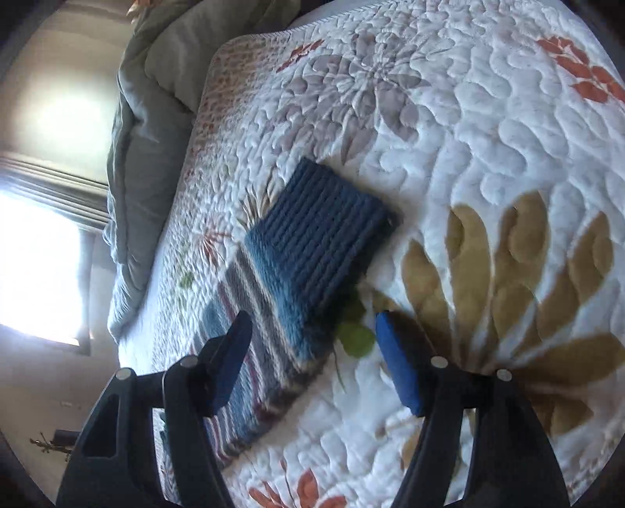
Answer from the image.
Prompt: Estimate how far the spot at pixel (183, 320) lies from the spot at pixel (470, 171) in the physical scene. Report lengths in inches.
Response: 14

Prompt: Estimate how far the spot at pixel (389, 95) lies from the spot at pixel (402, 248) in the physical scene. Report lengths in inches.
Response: 4

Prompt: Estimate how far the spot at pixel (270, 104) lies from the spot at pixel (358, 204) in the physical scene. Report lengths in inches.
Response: 8

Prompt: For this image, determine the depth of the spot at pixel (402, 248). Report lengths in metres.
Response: 0.11

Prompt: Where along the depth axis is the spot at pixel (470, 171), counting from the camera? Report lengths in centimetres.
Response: 9

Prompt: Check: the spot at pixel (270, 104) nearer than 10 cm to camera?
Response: No

